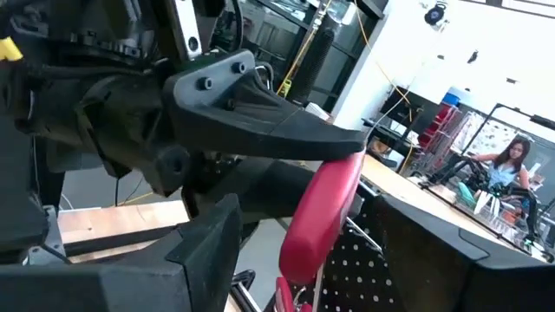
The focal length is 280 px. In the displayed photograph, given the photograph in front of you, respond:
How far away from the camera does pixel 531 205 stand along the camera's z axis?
2.656m

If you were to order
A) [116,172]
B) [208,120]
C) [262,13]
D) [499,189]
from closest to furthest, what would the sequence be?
1. [208,120]
2. [116,172]
3. [499,189]
4. [262,13]

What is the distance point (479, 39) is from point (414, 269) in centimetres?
471.1

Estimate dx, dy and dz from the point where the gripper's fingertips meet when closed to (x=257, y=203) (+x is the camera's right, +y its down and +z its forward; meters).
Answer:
(-0.023, 0.003, 0.024)

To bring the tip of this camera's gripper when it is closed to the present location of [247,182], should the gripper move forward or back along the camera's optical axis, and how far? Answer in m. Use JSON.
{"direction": "forward", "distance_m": 0.032}

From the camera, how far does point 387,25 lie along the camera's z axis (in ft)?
13.675

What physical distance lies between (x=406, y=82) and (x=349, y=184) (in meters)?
4.690

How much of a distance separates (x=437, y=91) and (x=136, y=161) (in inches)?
182.84

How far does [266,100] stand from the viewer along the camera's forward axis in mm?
128

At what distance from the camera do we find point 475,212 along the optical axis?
8.297 ft

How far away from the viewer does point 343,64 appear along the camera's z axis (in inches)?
185.56

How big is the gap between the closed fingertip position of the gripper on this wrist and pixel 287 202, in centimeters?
2.2

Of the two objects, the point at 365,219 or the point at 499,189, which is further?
the point at 499,189

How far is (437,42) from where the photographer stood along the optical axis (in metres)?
4.063

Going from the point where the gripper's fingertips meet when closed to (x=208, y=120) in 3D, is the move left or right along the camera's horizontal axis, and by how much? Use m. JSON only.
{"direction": "left", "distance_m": 0.040}

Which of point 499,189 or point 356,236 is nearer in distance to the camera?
point 356,236

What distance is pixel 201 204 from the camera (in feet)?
0.474

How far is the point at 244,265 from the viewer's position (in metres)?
0.738

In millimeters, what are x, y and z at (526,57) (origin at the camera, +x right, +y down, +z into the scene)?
(2888, -1177, 3286)

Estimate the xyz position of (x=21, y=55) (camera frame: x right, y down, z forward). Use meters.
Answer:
(-0.170, -0.066, 0.180)

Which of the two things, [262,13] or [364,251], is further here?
[262,13]

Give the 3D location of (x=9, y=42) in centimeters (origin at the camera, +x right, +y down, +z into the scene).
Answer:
(-17.0, -7.1, 17.2)

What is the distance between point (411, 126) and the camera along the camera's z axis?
116.32 inches

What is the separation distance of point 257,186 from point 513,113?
411.4 cm

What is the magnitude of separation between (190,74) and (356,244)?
280 mm

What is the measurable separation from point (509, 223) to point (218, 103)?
325.3cm

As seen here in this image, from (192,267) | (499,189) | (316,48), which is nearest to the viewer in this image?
(192,267)
